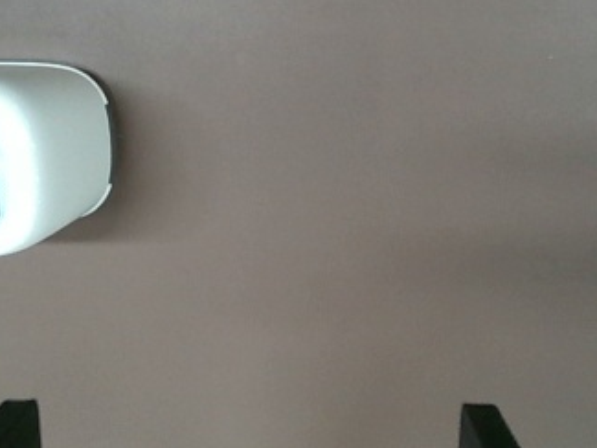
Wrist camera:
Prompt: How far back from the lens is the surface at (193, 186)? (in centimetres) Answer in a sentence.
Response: From where the picture was taken, the surface at (193, 186) is about 63.2 centimeters away.

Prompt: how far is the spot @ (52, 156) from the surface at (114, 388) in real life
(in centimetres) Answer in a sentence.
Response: The distance from the surface at (114, 388) to the spot @ (52, 156) is 27.6 centimeters.

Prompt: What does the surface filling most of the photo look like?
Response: It is a plain, smooth, greyish-brown surface.

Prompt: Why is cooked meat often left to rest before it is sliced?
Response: Resting lets the meat hold on to more of its juices when it is cut.

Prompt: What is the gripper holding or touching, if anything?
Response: Nothing that can be seen

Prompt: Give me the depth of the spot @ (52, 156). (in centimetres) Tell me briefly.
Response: The depth of the spot @ (52, 156) is 49.9 centimeters.

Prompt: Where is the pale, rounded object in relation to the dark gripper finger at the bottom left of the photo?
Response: The pale, rounded object is above that finger in the picture, at the left edge.

